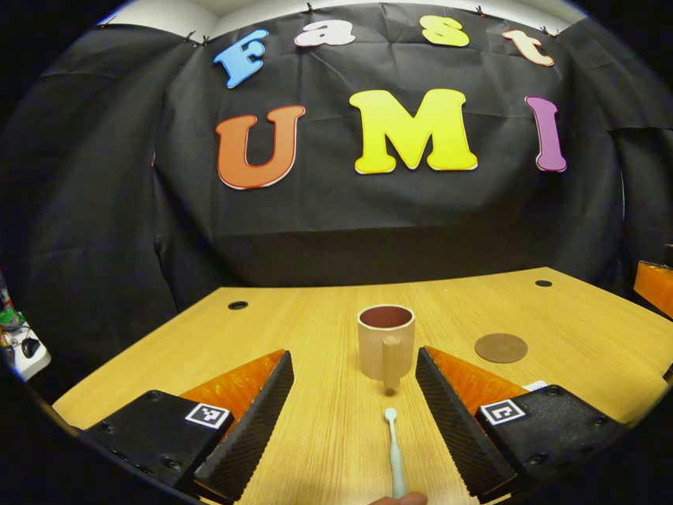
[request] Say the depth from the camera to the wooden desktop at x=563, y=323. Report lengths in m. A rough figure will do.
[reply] Around 0.29 m
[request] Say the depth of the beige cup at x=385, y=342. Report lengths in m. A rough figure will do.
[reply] Around 0.24 m
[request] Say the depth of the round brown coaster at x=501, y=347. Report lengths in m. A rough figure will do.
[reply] Around 0.29 m
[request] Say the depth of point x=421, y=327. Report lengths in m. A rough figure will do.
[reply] Around 0.39 m
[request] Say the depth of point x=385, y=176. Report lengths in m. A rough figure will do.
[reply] Around 0.62 m
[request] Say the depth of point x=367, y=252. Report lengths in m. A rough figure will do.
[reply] Around 0.65 m
